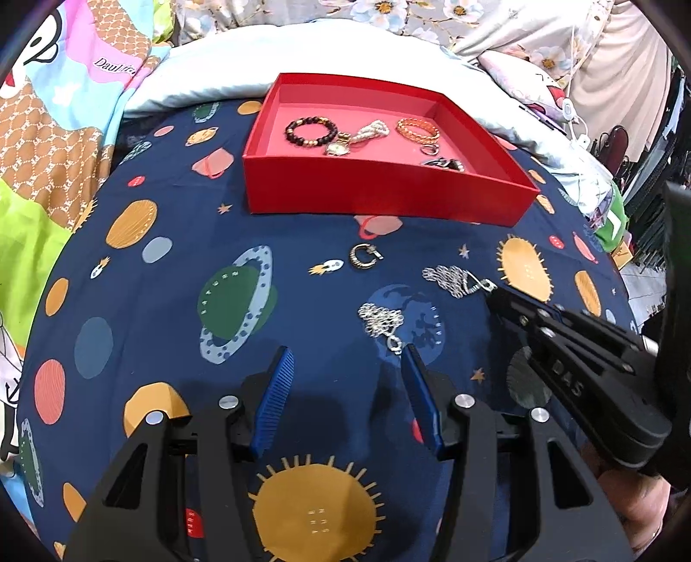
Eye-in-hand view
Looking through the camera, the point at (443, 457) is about 6.3 centimeters away.
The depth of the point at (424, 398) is 8.1 centimeters.
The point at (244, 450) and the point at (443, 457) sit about 5.9 centimeters from each other.
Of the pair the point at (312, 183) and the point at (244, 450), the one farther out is the point at (312, 183).
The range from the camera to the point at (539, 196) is 28.2 centimeters.
